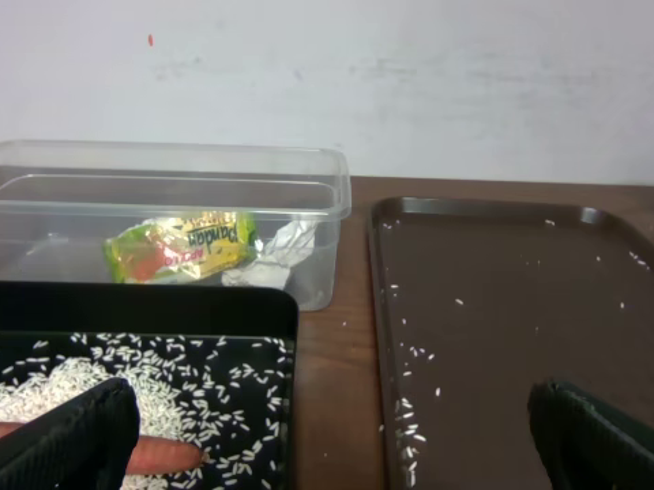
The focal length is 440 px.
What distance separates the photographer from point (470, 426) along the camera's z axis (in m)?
0.276

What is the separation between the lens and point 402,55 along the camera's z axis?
1.773 feet

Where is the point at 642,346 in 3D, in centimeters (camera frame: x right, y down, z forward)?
(24.9, 8.0, 34.2)

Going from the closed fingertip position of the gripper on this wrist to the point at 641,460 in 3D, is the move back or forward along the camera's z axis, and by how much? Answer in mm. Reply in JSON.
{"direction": "back", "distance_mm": 33}

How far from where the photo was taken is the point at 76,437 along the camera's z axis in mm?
77

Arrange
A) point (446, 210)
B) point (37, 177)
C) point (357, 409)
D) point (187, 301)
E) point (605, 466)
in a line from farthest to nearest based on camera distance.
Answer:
point (446, 210) > point (37, 177) > point (187, 301) > point (357, 409) > point (605, 466)

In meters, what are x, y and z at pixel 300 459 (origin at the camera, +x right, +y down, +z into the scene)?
(-0.015, 0.125, 0.257)

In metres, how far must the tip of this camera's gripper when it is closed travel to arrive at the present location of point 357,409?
0.208

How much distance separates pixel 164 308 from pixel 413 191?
36.5cm

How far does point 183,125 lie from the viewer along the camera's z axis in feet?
1.914

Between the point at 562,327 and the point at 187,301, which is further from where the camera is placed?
the point at 562,327

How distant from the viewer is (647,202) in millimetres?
580

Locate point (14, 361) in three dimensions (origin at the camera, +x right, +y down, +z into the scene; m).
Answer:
(-0.218, 0.081, 0.309)

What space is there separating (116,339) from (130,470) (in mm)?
119

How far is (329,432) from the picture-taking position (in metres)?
0.273

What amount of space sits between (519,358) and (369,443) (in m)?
0.138

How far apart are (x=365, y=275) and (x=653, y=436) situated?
1.143 feet

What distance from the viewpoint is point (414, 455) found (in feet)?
0.849

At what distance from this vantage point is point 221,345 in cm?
33.1

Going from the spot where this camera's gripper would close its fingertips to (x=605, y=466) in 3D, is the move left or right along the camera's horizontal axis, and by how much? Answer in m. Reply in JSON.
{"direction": "right", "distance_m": 0.044}

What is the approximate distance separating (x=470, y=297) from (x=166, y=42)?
1.489ft

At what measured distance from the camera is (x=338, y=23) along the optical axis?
52.2cm

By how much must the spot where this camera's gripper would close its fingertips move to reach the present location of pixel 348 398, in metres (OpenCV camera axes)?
(0.014, 0.069, 0.201)

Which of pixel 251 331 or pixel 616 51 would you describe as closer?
pixel 251 331

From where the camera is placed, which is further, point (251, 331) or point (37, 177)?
point (37, 177)

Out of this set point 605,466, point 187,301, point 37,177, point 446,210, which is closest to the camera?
point 605,466

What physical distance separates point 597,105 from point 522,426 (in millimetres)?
480
